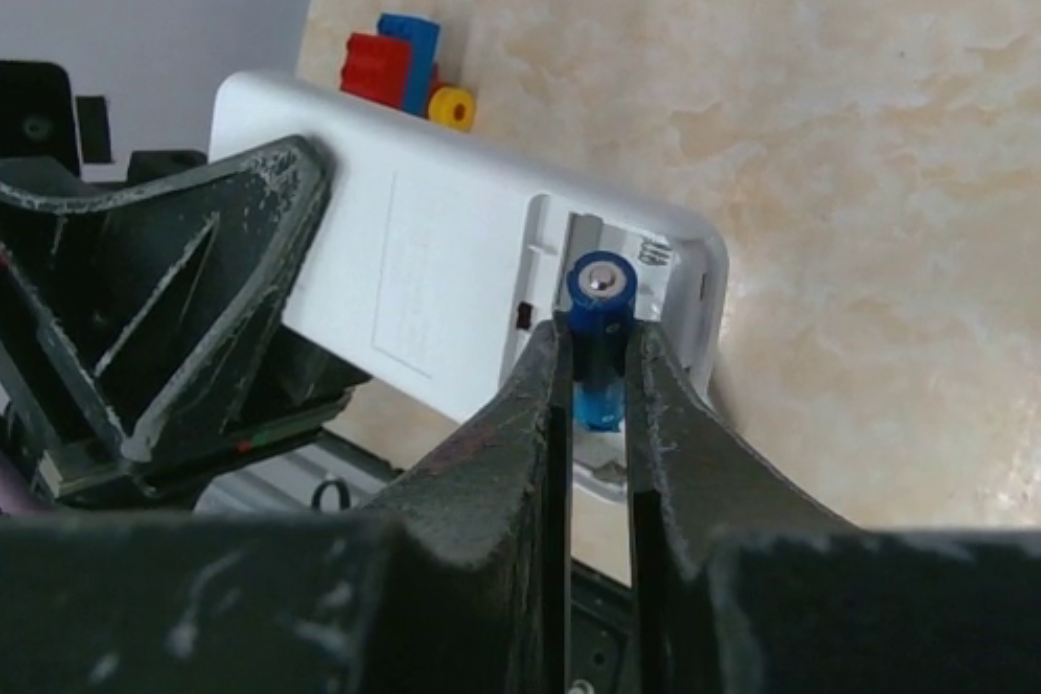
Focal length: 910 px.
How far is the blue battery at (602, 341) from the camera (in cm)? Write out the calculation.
Real size: about 2.7 cm
Opposite edges: (602, 251), (602, 429)
Apparent size = 429 - 251 = 178 px
Depth = focal length * real size / apparent size = 910 * 2.7 / 178 = 13.8 cm
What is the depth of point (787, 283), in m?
0.45
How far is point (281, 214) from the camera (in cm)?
18.7
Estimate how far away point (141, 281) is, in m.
0.21
